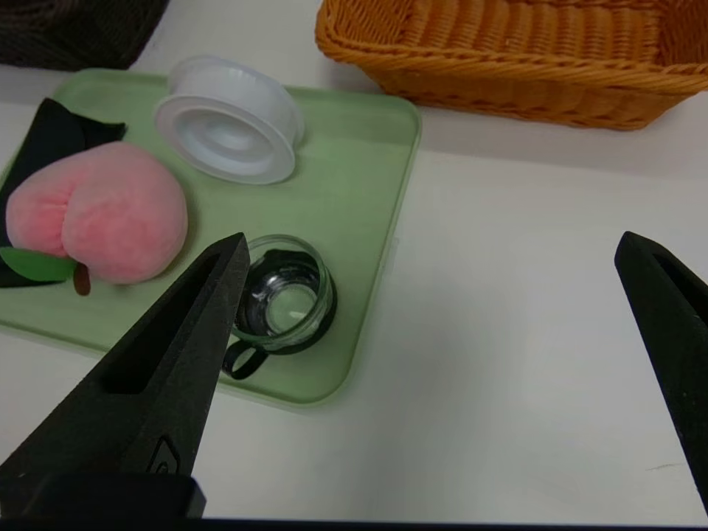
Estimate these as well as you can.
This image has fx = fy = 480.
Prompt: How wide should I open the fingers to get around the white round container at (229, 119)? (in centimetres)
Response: 9.1 centimetres.

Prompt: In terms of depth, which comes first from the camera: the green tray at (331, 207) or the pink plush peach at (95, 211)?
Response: The pink plush peach.

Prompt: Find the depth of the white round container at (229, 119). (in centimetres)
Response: 34.5 centimetres.

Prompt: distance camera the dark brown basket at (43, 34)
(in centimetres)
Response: 41.2 centimetres.

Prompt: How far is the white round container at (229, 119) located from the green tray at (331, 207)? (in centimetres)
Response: 10.0 centimetres.

